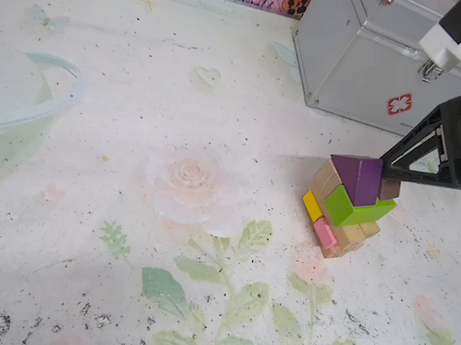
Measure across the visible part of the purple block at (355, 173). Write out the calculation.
Real span: about 4.1 cm
Edges: (353, 204), (357, 157)
Span in pixels = sqrt((357 - 353)^2 + (204 - 157)^2) = 47 px
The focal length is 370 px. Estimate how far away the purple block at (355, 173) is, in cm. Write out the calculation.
Distance = focal length * real span / span in pixels = 370 * 4.1 / 47 = 32.3 cm
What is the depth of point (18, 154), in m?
0.333
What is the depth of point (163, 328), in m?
0.307
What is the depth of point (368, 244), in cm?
44.3
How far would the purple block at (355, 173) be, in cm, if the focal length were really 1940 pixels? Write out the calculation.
Distance = focal length * real span / span in pixels = 1940 * 4.1 / 47 = 169.2 cm
